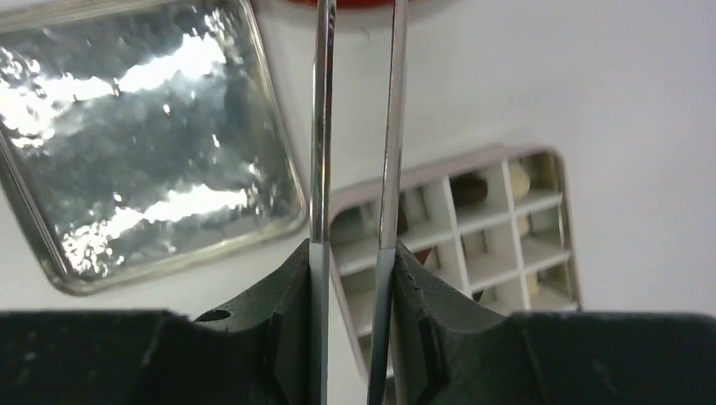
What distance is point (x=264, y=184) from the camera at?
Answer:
about 27.4 cm
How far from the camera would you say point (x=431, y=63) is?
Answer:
about 28.9 cm
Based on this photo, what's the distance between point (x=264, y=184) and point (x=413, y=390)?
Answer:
about 22.6 cm
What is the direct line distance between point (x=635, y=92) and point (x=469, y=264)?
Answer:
about 22.2 cm
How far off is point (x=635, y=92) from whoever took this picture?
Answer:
about 33.1 cm
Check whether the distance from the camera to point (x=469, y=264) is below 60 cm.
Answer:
yep
